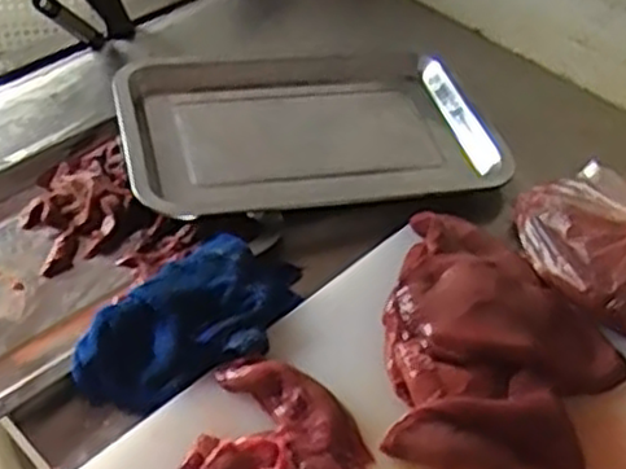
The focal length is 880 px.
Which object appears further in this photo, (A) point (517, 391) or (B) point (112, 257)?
(B) point (112, 257)

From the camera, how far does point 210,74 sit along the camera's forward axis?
0.784m

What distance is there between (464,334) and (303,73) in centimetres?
34.0

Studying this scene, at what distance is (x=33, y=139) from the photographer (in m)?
0.736

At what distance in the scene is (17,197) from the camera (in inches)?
27.07

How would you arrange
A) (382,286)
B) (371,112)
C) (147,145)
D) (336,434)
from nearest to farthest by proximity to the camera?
(336,434) → (382,286) → (147,145) → (371,112)

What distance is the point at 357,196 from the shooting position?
0.680 meters

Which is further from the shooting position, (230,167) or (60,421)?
(230,167)

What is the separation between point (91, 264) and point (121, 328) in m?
0.102

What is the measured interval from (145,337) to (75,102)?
29.6cm

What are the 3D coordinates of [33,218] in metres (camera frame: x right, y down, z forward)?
(-0.213, -0.012, 0.668)

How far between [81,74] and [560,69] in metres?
0.458

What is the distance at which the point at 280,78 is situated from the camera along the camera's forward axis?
79.9cm

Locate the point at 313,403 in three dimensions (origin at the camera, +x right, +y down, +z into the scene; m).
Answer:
(0.000, 0.105, 0.548)

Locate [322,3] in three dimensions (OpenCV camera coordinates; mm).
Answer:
(9, -238, 911)

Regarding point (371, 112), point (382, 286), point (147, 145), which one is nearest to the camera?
point (382, 286)

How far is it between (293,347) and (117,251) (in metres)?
0.165

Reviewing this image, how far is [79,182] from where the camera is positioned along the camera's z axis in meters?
0.688

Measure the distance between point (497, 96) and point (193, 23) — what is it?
315mm

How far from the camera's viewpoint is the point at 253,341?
0.577 metres

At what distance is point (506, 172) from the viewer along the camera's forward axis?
71.4 centimetres

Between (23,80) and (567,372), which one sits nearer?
(567,372)

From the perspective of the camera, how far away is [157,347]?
56.6 centimetres
